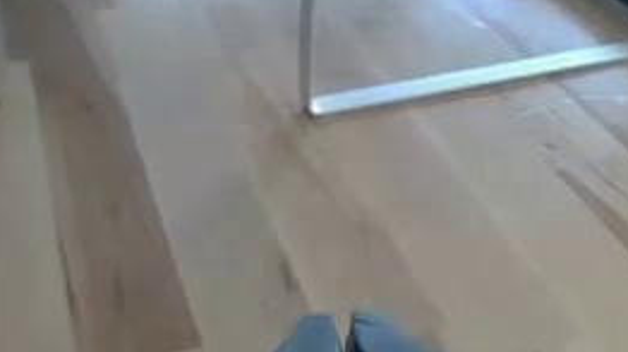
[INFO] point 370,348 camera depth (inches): 3.6
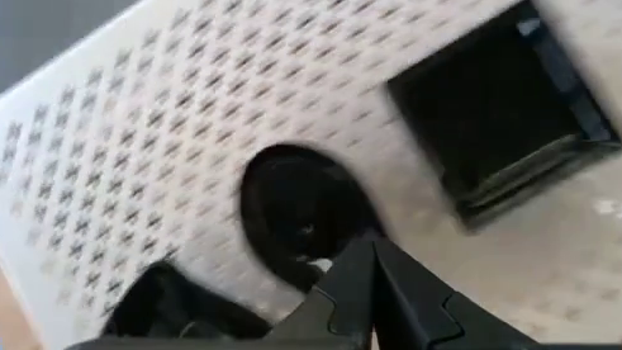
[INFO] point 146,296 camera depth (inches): 6.3
